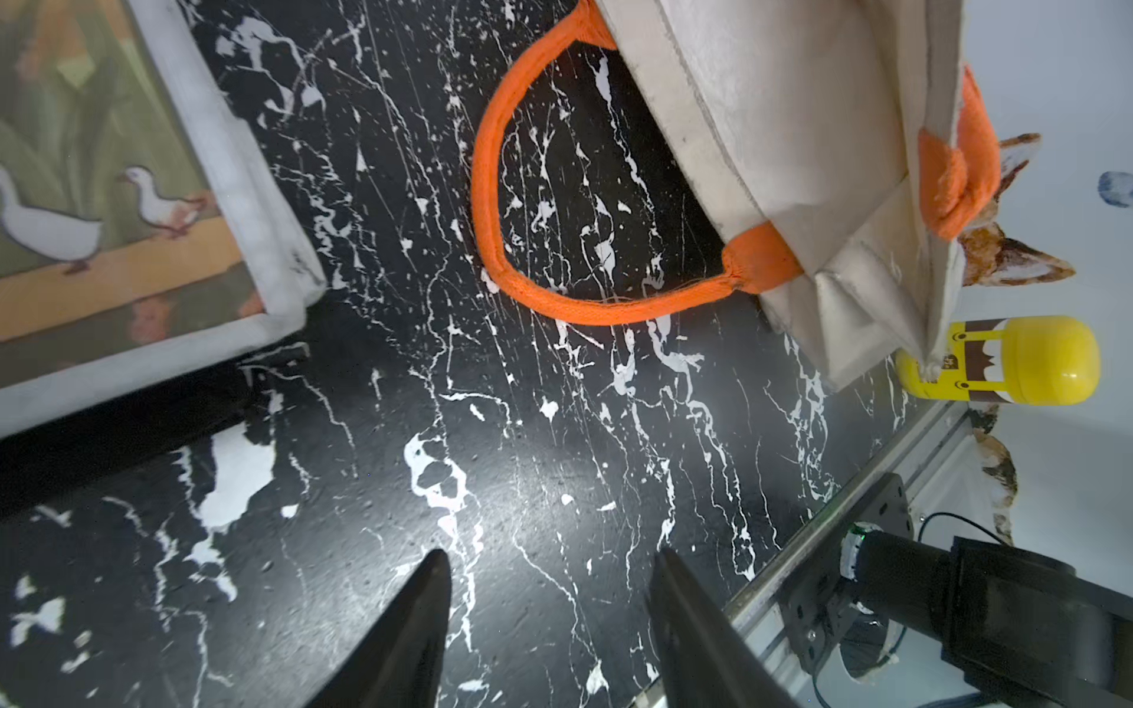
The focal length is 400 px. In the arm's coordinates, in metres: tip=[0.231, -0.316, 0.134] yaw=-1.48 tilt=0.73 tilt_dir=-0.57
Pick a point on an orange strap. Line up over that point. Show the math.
Orange strap: at (958, 170)
Going straight down, the gripper lands at: (439, 471)
Gap right in the picture: about 0.160 m
Gap up in the picture: about 0.118 m
Picture right, in the arm's axes = (cos(yaw), sin(yaw)) = (cos(-1.48), sin(-1.48)) = (0.091, -0.996)
Picture up, in the arm's axes = (-sin(yaw), cos(yaw)) = (0.996, 0.091)
Move = gap right * picture right + gap up * picture up = 0.160 * (0.091, -0.996) + 0.118 * (0.996, 0.091) = (0.132, -0.149) m
Target = tip + move = (0.231, -0.316) + (0.132, -0.149) = (0.363, -0.465) m
Distance to move = sqrt(0.132^2 + (-0.149)^2) = 0.199 m
Lined up to begin with (within 0.02 m)? 0.199 >= 0.02, so no
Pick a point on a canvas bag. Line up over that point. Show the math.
Canvas bag: at (788, 87)
Going straight down, the gripper lands at: (439, 471)
Gap right in the picture: about 0.153 m
Gap up in the picture: about 0.185 m
Picture right, in the arm's axes = (cos(yaw), sin(yaw)) = (cos(-1.48), sin(-1.48)) = (0.091, -0.996)
Picture up, in the arm's axes = (-sin(yaw), cos(yaw)) = (0.996, 0.091)
Move = gap right * picture right + gap up * picture up = 0.153 * (0.091, -0.996) + 0.185 * (0.996, 0.091) = (0.198, -0.136) m
Target = tip + move = (0.231, -0.316) + (0.198, -0.136) = (0.429, -0.452) m
Distance to move = sqrt(0.198^2 + (-0.136)^2) = 0.240 m
Lined up to begin with (within 0.02 m)? 0.240 >= 0.02, so no
